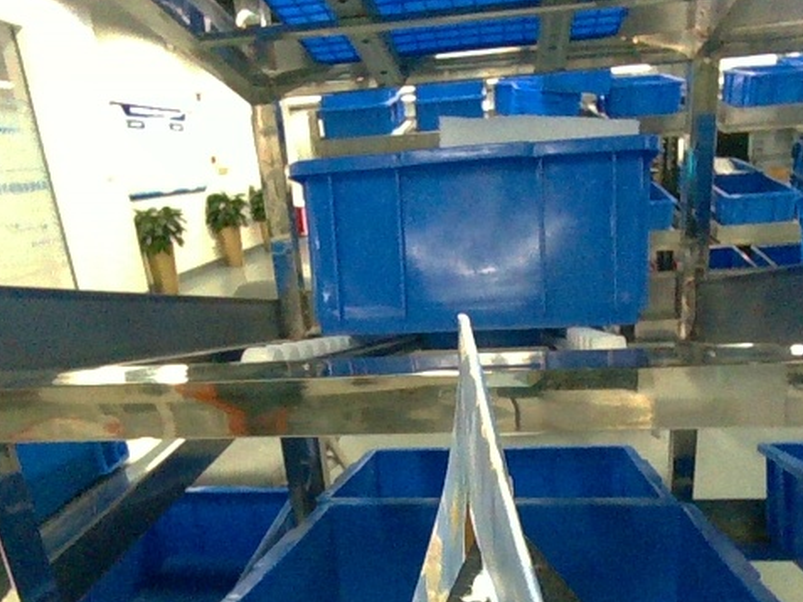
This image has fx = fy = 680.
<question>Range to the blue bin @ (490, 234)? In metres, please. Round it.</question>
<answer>Close to 0.65 m.</answer>
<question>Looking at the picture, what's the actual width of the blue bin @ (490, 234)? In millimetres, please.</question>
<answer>Somewhere near 170 mm.</answer>
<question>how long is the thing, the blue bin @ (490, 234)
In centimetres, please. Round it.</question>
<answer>Looks like 33 cm.</answer>
